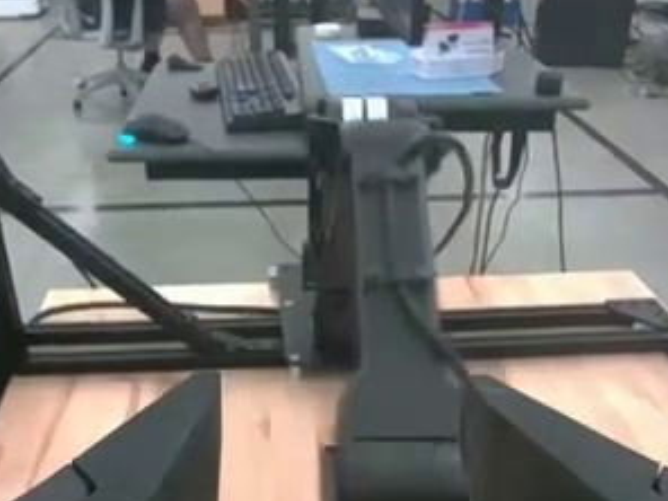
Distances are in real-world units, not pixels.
1. Let me check the distance from the spot at pixel (213, 312) to the spot at pixel (211, 68).
approximately 0.89 metres
2. Let me check the distance from the spot at pixel (499, 283) to the spot at pixel (73, 211).
approximately 2.56 metres
3. Let me check the distance from the spot at pixel (262, 104) to the spot at pixel (545, 77).
approximately 0.48 metres
4. How far does the spot at pixel (211, 163) lie from the point of view of this shot?
approximately 1.20 metres
5. How far is the spot at pixel (262, 104) from me, looking through this camera?
approximately 1.32 metres
6. Guess how far the spot at pixel (499, 283) is from the lens.
approximately 0.96 metres
